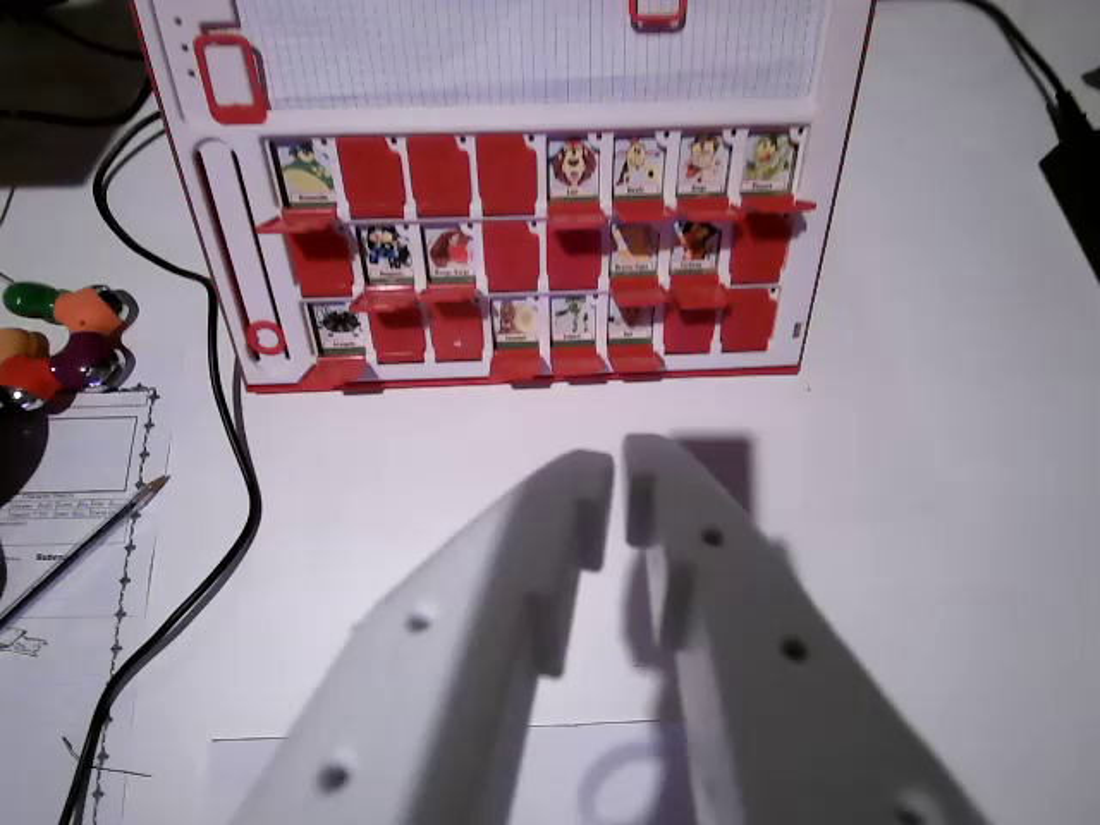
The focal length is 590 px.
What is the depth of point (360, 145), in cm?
27.2
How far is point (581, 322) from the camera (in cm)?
31.8
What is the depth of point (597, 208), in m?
0.29
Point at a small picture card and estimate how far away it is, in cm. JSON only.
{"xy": [574, 158], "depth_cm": 28.1}
